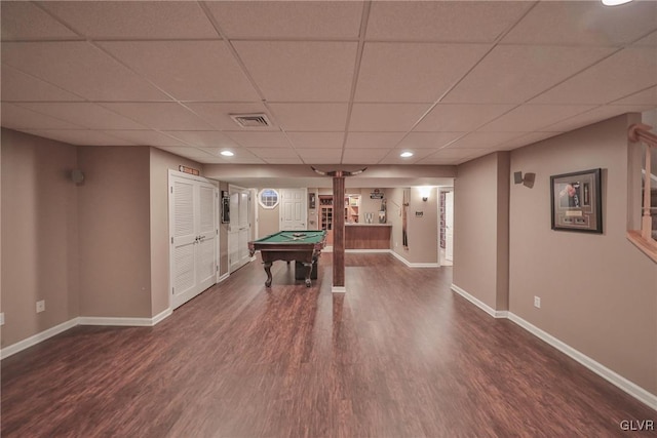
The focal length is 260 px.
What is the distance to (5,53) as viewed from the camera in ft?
4.30

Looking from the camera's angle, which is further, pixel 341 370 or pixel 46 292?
pixel 46 292

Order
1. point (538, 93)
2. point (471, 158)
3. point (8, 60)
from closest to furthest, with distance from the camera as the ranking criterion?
point (8, 60), point (538, 93), point (471, 158)

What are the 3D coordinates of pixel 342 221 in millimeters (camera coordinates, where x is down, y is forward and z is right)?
(38, 4742, 255)

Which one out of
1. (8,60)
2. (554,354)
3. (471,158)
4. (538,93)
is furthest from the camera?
(471,158)

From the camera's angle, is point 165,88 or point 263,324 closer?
point 165,88

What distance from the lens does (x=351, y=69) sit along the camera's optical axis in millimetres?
1461

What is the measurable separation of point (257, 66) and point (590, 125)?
3.01 meters

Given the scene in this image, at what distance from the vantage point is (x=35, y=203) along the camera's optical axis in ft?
9.16

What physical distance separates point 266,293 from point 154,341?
188 cm

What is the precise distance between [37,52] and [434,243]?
7083 mm

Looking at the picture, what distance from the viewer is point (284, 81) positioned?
160 cm

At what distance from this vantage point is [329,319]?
11.4 ft

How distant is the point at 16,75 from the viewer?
5.02 ft

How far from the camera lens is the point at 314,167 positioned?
181 inches

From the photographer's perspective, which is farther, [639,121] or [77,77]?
[639,121]

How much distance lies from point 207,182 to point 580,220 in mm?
5166

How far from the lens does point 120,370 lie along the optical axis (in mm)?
2367

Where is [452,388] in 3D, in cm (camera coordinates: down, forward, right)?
(140, 212, 102)

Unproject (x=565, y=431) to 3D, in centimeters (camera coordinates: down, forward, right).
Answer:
(141, 171, 157)

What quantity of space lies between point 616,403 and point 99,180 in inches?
220

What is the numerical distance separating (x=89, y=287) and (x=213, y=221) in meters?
2.02

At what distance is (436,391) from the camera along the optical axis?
82.1 inches
